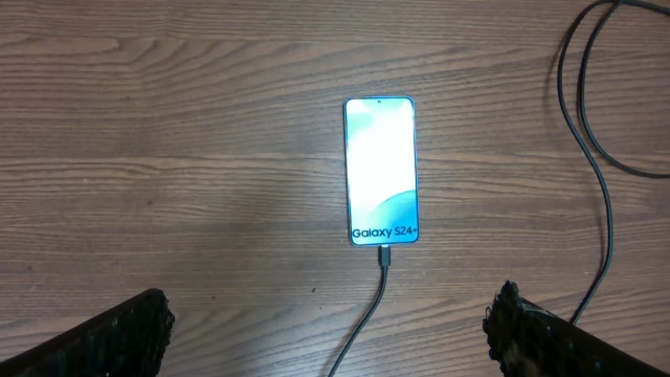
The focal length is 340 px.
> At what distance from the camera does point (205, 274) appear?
35.3 cm
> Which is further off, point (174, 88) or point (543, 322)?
point (174, 88)
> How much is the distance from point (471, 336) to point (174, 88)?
42.0 cm
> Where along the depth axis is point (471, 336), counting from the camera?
38.0 cm
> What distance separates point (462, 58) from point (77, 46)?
40.5 cm
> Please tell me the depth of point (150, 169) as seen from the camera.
34.8 cm
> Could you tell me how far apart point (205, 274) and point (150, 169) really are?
12.3 cm
